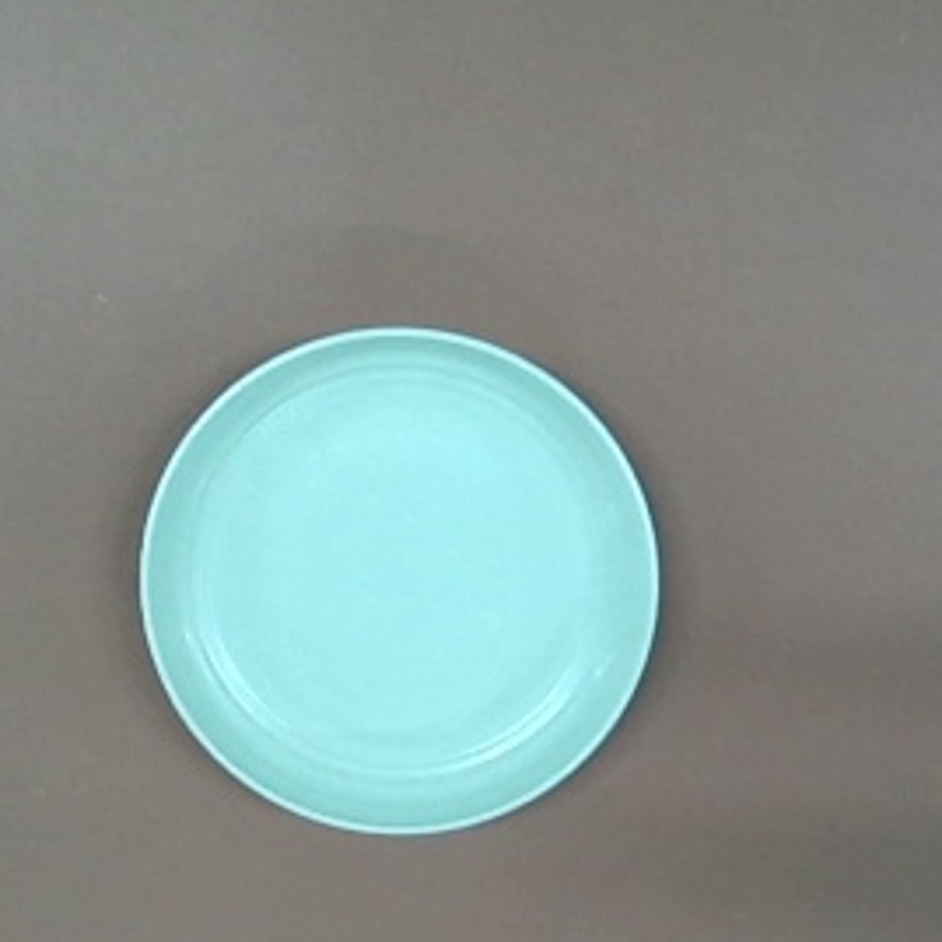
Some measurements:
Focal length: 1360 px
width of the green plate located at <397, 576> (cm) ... 20
